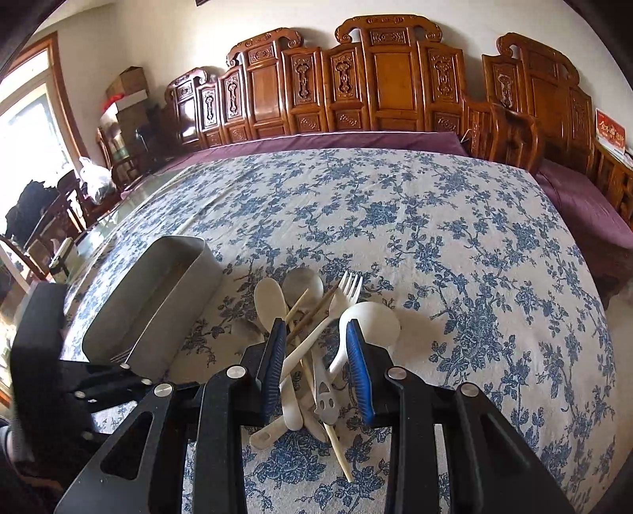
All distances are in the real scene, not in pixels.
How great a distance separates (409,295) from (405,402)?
0.185m

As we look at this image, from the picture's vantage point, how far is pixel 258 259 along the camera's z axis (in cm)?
31.1

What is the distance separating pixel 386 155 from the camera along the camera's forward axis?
0.489 metres

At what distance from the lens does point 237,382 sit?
0.071 m

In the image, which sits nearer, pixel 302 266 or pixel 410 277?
pixel 410 277

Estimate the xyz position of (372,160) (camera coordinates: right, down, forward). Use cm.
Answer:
(12.2, -22.7, 47.6)

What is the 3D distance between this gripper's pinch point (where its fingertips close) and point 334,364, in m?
0.073

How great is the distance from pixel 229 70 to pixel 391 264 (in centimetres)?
157.8

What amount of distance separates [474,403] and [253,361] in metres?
0.081

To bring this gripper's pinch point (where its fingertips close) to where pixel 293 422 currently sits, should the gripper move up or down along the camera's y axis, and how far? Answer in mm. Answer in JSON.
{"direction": "down", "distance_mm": 81}

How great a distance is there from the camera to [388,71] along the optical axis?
82.5 centimetres

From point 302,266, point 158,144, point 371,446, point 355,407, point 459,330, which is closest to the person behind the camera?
point 371,446

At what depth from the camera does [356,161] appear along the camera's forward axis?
48.4 centimetres

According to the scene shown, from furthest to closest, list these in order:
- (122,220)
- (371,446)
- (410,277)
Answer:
(122,220)
(410,277)
(371,446)

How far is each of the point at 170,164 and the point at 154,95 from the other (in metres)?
0.789

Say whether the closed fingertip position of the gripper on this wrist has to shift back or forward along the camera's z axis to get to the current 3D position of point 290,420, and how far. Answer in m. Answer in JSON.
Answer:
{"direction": "forward", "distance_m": 0.030}

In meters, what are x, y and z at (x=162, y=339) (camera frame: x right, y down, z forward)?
(-0.157, 0.075, 0.208)

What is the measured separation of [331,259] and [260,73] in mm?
1363

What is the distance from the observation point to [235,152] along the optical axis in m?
1.121

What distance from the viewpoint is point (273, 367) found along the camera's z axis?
86 millimetres

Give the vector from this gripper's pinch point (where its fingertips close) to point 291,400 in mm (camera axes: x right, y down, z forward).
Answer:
(-20, 68, 42)

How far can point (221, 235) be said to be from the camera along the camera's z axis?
37.1cm

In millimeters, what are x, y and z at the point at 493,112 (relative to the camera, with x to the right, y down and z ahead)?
(463, -401, 407)

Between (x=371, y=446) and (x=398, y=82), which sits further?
(x=398, y=82)

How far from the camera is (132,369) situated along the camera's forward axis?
0.168 m

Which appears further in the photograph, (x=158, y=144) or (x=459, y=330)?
(x=158, y=144)

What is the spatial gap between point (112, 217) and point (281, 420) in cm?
89.7
